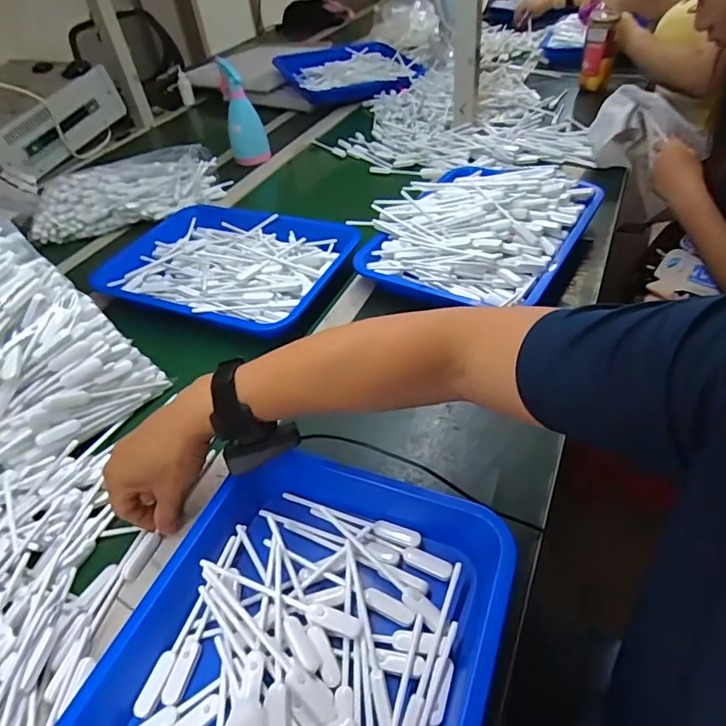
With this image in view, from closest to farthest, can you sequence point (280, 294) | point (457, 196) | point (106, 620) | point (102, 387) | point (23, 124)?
1. point (106, 620)
2. point (102, 387)
3. point (280, 294)
4. point (457, 196)
5. point (23, 124)

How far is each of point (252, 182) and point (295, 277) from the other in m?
0.432

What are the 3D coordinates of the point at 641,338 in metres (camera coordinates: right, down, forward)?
(0.155, -0.013, 0.281)

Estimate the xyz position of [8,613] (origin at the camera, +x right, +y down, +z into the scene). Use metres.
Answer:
(-0.300, 0.212, 0.428)

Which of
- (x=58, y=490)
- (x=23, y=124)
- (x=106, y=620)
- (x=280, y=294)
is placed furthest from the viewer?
(x=23, y=124)

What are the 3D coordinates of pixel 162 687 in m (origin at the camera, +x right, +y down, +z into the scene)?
(-0.155, 0.250, 0.390)

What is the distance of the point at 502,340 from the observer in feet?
1.158

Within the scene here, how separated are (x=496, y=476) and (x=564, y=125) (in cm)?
91.8

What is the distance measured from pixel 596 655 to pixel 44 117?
1354 mm

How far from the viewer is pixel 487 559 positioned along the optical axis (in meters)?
0.427

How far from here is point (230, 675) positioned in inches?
15.25

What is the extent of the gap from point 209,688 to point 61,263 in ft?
2.684

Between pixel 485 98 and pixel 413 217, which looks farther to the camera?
pixel 485 98

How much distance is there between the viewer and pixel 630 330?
0.287 meters

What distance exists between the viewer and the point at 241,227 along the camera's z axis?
872 millimetres

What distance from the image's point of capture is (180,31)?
7.817 ft

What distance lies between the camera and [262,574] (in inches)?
17.19

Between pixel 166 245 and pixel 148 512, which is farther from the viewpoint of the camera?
pixel 166 245

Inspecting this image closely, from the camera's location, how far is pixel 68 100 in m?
1.166

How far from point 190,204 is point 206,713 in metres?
0.821

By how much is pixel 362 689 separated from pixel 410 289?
0.462 metres

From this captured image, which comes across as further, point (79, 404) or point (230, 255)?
point (230, 255)

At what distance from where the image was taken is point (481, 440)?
0.542 metres
